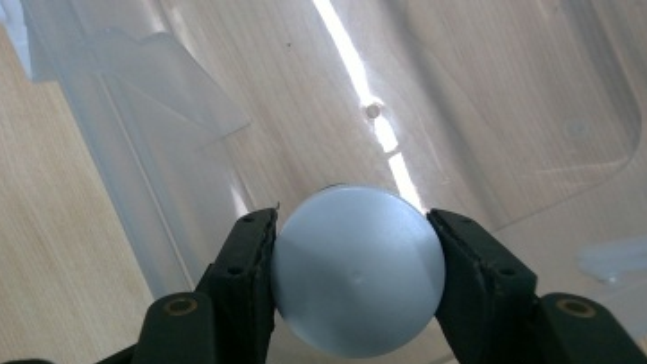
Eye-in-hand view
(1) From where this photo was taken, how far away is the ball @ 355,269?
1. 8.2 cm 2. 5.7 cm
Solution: 1. 8.2 cm
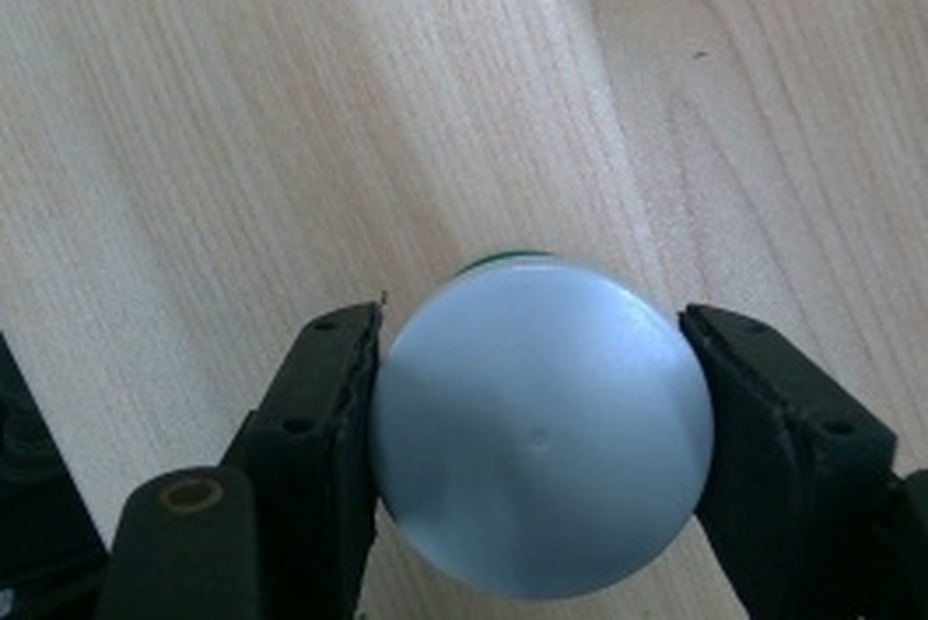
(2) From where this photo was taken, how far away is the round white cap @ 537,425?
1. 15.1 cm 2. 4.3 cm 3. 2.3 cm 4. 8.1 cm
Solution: 4. 8.1 cm
